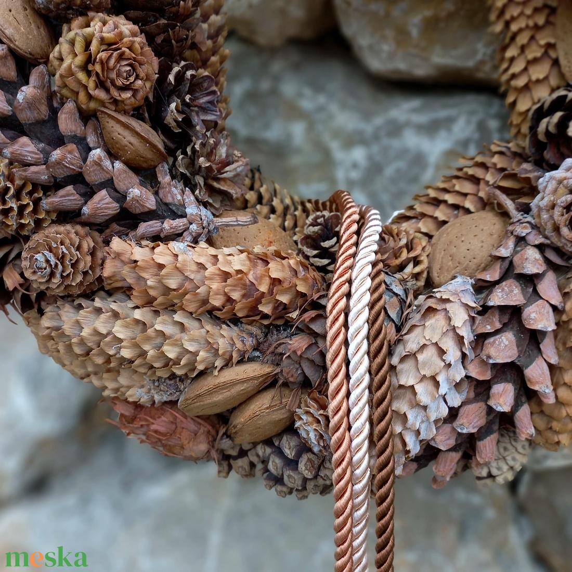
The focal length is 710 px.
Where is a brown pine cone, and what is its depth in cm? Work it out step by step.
Pixel: (470, 188)
Opposite edges: (399, 224), (525, 159)
Apparent size = √((525 − 399)² + (224 − 159)²) = 142 px
Physical size ≈ 5.9 cm
Distance from the camera = focal length × physical size / apparent size = 710 × 5.9 / 142 = 29.5 cm
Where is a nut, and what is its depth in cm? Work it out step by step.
Pixel: (225, 388)
Opposite edges: (179, 406), (275, 368)
Apparent size = √((275 − 179)² + (406 − 368)²) = 103 px
Physical size ≈ 3.7 cm
Distance from the camera = focal length × physical size / apparent size = 710 × 3.7 / 103 = 25.5 cm
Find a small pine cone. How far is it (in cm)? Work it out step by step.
Pixel: (138, 345)
Opposite edges: (35, 335), (249, 353)
Apparent size = √((249 − 35)² + (353 − 335)²) = 215 px
Physical size ≈ 7.6 cm
Distance from the camera = focal length × physical size / apparent size = 710 × 7.6 / 215 = 25.1 cm
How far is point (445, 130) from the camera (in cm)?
38.8
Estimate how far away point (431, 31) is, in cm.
36.6
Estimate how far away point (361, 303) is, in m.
0.25
